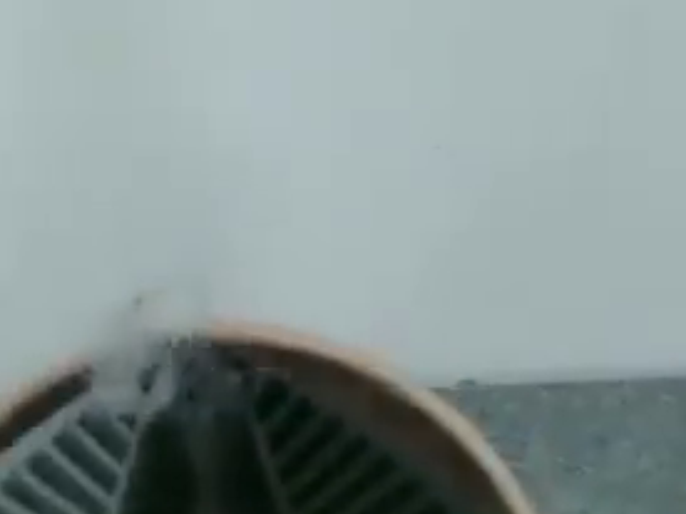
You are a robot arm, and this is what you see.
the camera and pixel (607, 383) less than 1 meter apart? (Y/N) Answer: Y
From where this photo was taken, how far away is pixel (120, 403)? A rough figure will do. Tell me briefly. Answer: From the viewpoint of this photo, pixel (120, 403) is 0.12 meters away.
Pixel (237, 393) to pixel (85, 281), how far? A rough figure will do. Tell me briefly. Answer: The actual distance between pixel (237, 393) and pixel (85, 281) is close to 0.29 meters.
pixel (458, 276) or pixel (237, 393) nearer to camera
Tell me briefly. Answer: Of pixel (458, 276) and pixel (237, 393), the camera is closer to pixel (237, 393).
